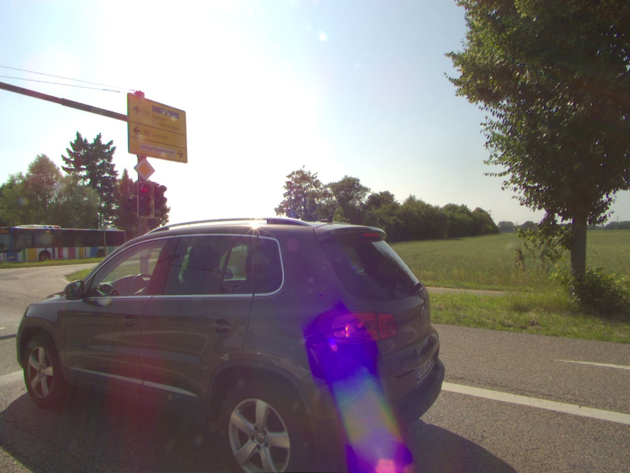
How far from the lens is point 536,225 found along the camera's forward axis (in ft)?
29.0

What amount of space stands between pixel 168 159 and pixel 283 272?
13643 millimetres

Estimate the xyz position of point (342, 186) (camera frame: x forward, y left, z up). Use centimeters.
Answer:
(4739, -325, 587)

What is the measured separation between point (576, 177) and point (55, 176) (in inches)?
1998

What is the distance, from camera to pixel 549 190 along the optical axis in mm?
8392

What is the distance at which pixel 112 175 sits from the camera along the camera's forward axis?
199 ft

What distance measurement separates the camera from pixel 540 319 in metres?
7.59

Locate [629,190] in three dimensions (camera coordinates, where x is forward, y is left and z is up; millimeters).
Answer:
(8303, -6492, 911)

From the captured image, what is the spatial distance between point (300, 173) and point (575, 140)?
65681 mm

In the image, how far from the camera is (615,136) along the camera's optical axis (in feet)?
25.2

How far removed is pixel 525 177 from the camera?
861 cm

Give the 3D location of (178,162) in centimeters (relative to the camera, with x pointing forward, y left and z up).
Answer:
(1495, 534, 279)

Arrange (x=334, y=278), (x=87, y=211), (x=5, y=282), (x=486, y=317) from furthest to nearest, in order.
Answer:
1. (x=87, y=211)
2. (x=5, y=282)
3. (x=486, y=317)
4. (x=334, y=278)

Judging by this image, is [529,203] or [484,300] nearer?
[529,203]

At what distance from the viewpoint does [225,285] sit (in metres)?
2.67

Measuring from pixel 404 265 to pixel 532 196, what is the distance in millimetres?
7591

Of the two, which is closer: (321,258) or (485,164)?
(321,258)

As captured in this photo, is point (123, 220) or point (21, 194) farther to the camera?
point (123, 220)

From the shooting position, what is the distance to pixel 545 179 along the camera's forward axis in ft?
27.3

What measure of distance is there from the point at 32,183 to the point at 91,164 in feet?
74.6

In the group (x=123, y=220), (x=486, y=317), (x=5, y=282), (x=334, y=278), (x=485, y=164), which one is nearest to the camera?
(x=334, y=278)

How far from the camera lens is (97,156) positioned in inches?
2370

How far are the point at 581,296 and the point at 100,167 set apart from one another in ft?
217
